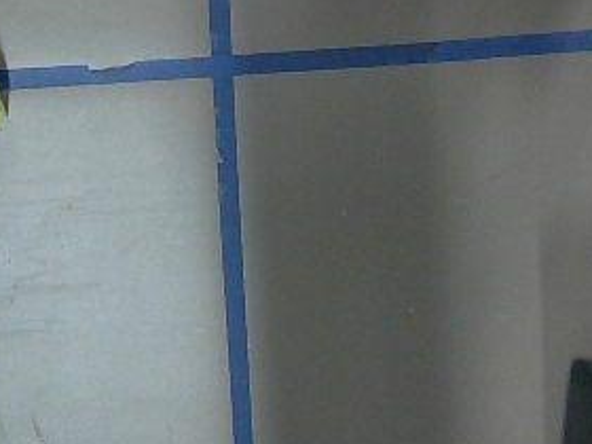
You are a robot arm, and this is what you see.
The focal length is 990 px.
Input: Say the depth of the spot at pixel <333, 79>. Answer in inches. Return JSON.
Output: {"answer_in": 18.4}
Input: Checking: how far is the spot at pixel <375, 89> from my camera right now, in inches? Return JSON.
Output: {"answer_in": 18.6}
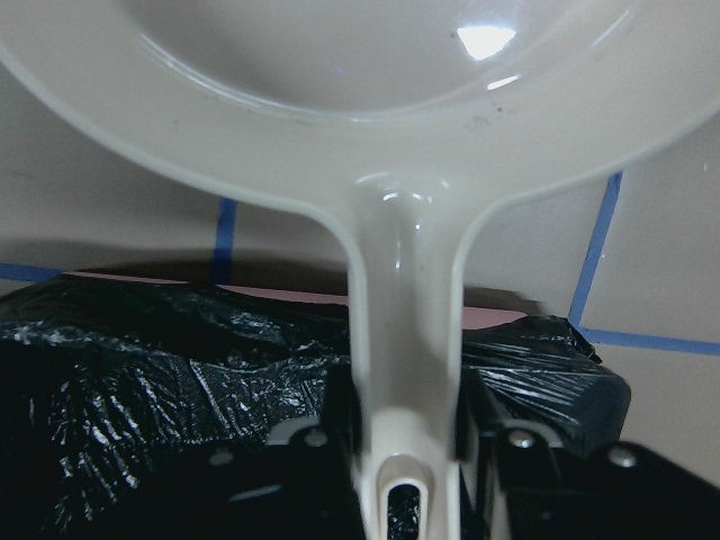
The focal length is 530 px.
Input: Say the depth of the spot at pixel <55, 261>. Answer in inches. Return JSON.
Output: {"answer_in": 12.1}
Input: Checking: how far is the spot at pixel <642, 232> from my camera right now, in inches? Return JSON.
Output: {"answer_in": 13.6}
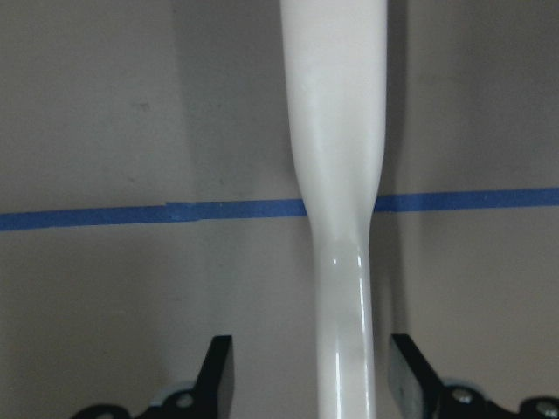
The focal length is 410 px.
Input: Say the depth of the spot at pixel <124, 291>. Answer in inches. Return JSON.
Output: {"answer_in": 9.4}
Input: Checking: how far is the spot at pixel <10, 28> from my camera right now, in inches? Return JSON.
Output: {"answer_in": 8.0}
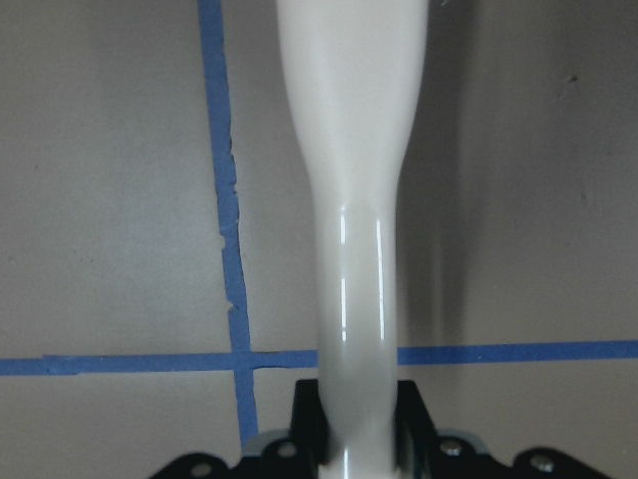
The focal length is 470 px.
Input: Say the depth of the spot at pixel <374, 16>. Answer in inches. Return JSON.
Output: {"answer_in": 4.9}
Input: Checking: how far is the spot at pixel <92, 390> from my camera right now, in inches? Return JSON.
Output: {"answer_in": 9.7}
